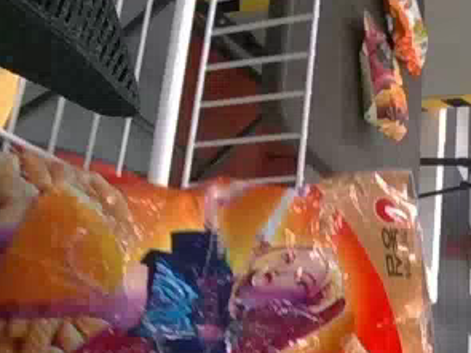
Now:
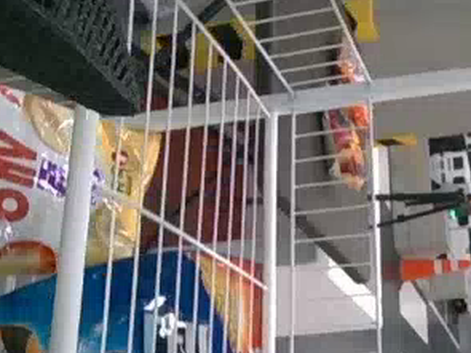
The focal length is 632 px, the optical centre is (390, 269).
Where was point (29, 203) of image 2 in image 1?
out of view
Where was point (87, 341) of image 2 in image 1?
out of view
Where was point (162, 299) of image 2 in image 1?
out of view
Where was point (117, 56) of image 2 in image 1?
on the gripper
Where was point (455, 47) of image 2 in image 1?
out of view
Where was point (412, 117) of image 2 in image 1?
out of view
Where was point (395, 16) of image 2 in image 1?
out of view
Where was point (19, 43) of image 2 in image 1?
on the gripper
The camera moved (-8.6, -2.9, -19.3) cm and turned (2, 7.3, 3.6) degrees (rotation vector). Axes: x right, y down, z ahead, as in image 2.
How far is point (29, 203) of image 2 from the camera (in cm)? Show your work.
Match in image 1: out of view, so can't triangulate
Depth ≈ 51.3 cm
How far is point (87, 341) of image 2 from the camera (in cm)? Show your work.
Match in image 1: out of view, so can't triangulate
Depth ≈ 46.4 cm
